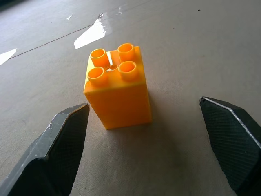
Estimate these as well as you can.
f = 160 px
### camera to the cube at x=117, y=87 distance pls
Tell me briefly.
Somewhere near 8.0 cm.

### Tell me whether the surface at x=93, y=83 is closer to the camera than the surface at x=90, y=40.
yes

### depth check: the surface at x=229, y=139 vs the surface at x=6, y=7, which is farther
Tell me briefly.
Looks like the surface at x=6, y=7.

